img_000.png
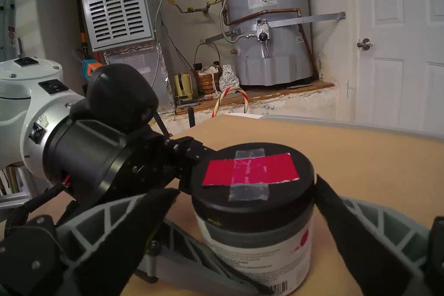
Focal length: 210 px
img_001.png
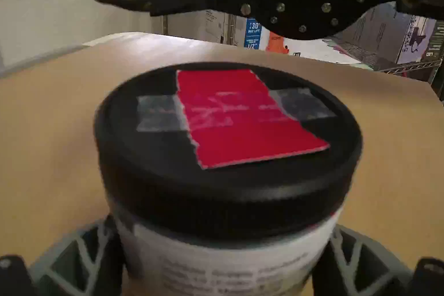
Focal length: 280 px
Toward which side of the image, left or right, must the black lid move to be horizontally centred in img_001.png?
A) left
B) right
B
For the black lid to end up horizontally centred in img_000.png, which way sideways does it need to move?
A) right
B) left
B
